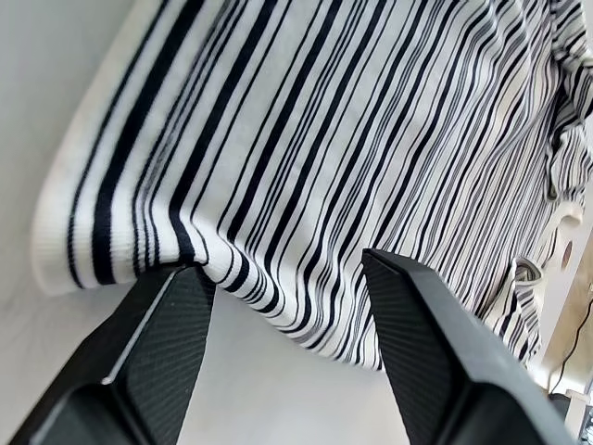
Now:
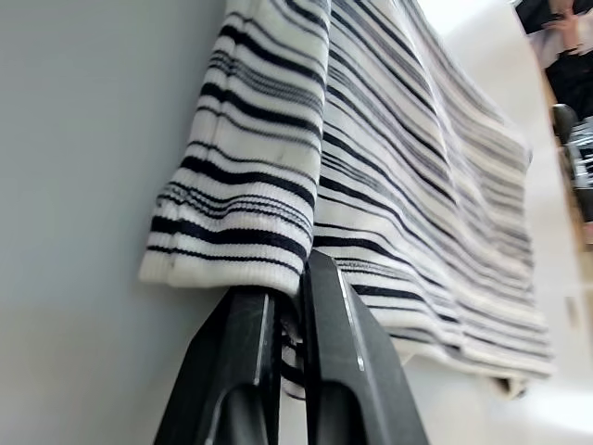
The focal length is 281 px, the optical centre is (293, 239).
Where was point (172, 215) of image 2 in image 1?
moved
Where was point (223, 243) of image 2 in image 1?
moved
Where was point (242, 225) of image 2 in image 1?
moved
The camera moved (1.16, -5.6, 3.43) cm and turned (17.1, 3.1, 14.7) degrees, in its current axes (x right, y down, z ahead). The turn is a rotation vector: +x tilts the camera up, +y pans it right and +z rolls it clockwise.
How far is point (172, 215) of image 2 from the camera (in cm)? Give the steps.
Match in image 1: it moved, so can't triangulate
Depth by eye ≈ 7.4 cm
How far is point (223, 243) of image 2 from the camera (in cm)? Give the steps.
Match in image 1: it moved, so can't triangulate
Depth by eye ≈ 7.4 cm
